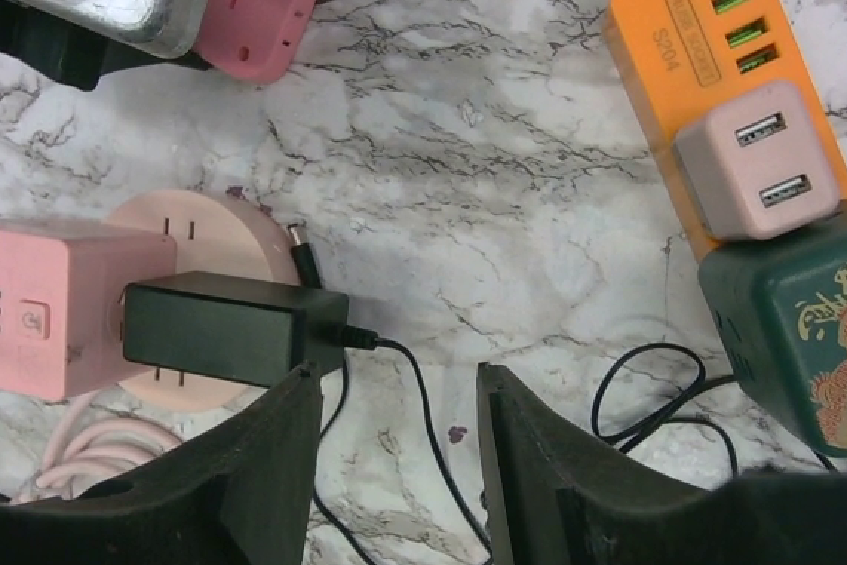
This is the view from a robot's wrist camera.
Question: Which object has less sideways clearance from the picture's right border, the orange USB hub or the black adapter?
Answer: the orange USB hub

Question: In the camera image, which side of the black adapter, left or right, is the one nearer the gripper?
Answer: right

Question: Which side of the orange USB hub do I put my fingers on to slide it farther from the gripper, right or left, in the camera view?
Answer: left

